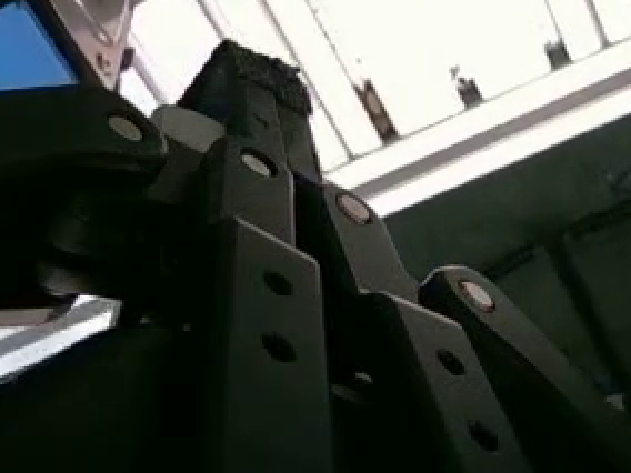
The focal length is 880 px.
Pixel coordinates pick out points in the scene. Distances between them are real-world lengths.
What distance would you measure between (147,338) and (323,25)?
302 millimetres

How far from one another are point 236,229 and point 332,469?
0.108 feet

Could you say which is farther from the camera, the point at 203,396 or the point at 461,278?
the point at 461,278

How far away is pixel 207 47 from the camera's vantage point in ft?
1.226

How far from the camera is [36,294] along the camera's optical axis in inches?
4.23

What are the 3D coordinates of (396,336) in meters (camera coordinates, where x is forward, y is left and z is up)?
(0.103, -0.009, -0.011)

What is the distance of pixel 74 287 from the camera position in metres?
0.110

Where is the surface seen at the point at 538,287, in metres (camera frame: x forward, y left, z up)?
(1.541, -0.364, -0.081)

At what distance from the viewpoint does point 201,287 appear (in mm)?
97

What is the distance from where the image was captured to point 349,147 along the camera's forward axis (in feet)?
1.354

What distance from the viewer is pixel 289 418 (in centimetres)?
8.0

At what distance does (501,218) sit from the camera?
147.9 cm

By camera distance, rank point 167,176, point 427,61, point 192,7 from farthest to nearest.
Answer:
point 427,61 > point 192,7 > point 167,176

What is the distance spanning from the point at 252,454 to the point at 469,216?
1.423 metres

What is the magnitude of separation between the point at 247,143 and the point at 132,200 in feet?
0.084

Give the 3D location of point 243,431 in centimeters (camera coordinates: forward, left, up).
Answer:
(7.5, 0.6, -1.6)

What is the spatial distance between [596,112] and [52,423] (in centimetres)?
37.1

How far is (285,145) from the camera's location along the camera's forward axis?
0.470 ft

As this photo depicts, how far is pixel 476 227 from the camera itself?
1.487m

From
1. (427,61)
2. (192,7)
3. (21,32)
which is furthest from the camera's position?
(427,61)

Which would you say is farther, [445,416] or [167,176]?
[167,176]

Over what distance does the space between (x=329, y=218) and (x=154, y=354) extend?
4.5cm

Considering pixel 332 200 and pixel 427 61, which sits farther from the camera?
pixel 427 61
